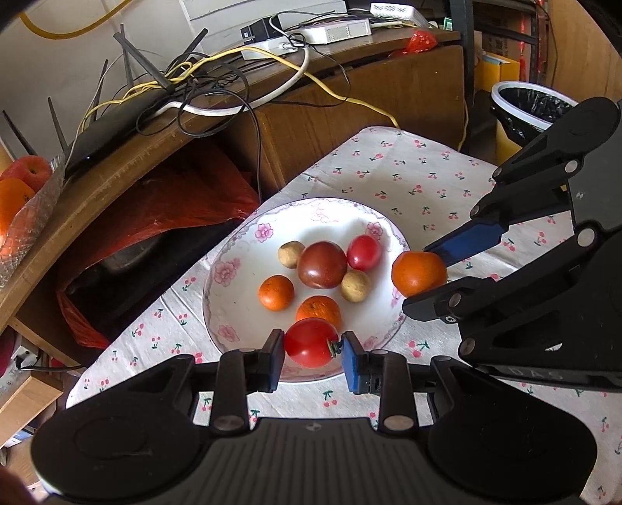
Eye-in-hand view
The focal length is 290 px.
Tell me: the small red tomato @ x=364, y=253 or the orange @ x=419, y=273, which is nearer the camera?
The orange.

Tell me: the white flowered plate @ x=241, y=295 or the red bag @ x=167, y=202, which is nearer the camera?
The white flowered plate.

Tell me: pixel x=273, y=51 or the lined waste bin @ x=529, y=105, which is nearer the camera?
Pixel x=273, y=51.

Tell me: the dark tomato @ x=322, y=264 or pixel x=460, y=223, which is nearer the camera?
The dark tomato @ x=322, y=264.

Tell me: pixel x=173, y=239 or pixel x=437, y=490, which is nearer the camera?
Pixel x=437, y=490.

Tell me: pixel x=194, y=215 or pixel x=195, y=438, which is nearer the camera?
Pixel x=195, y=438.

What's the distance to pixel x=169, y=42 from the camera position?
393 mm.

